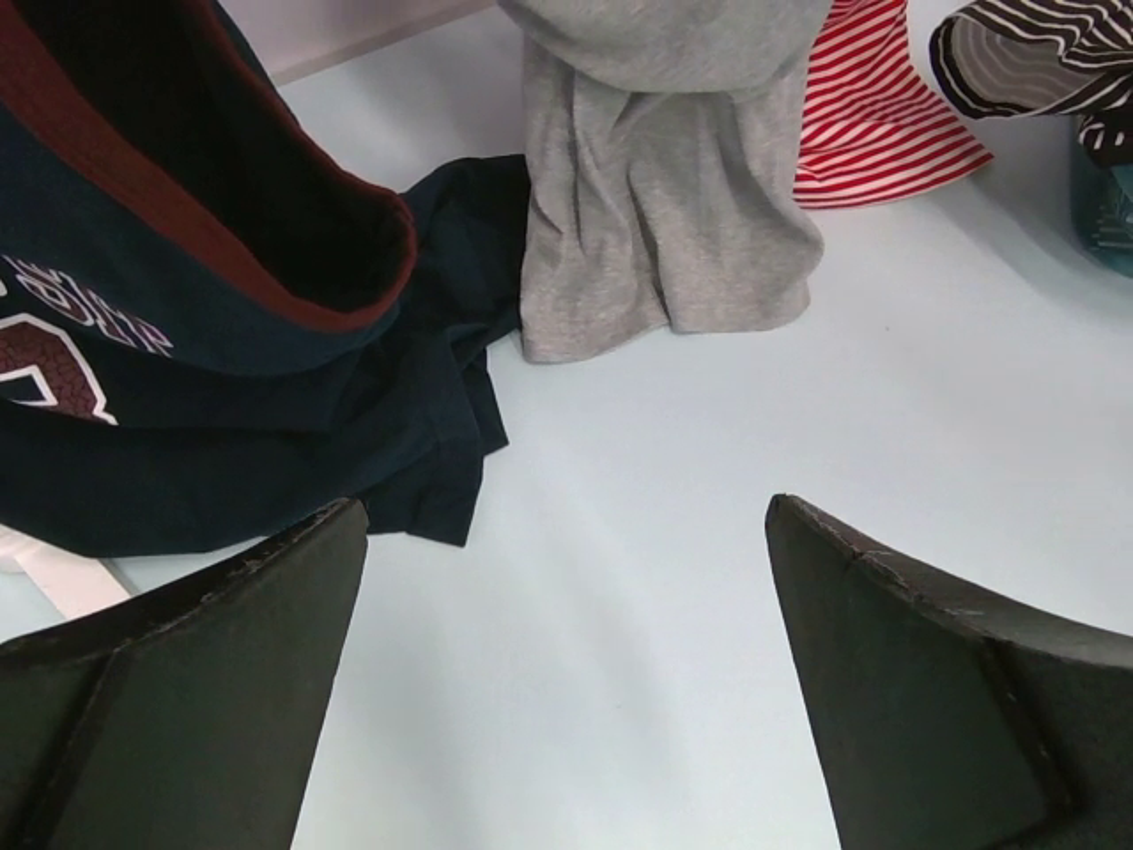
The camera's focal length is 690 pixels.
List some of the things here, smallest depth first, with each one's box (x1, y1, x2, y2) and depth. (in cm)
1. navy blue shirt: [0, 0, 528, 556]; 25.5 cm
2. black striped cloth: [929, 0, 1133, 166]; 40.8 cm
3. gray cloth: [501, 0, 830, 361]; 40.8 cm
4. red striped cloth: [795, 0, 991, 209]; 46.1 cm

